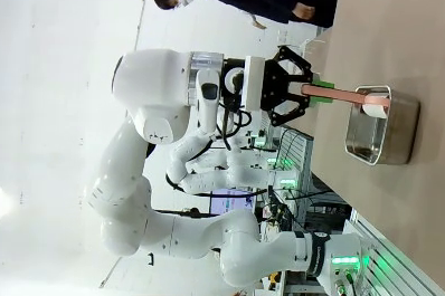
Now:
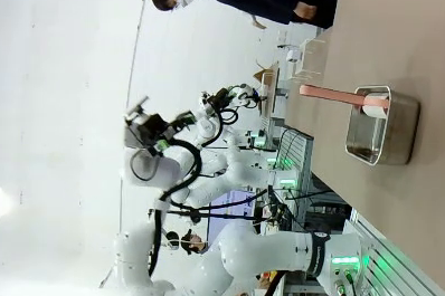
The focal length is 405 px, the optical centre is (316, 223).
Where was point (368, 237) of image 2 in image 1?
[368, 237]
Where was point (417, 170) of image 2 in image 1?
[417, 169]
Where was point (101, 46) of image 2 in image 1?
[101, 46]
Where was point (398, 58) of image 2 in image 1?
[398, 58]
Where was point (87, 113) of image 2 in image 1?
[87, 113]
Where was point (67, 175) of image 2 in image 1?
[67, 175]
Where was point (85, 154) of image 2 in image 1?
[85, 154]
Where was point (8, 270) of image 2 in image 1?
[8, 270]
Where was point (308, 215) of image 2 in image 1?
[308, 215]
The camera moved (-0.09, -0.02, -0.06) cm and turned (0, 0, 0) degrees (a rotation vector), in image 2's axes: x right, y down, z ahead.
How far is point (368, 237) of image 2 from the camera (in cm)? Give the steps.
In image 1: (368, 237)
Lens distortion: small
Without the rotation = (368, 237) rotated by (0, 0, 0) degrees = (368, 237)
Shift in x = 368 - 368 = 0 px, too small to triangulate
Depth by eye ~ 112.6 cm
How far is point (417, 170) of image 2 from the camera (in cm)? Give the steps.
In image 1: (417, 169)
Lens distortion: small
Without the rotation = (417, 169) rotated by (0, 0, 0) degrees = (417, 169)
Shift in y = 169 - 170 = -1 px, too small to triangulate
Depth by eye ~ 59.7 cm
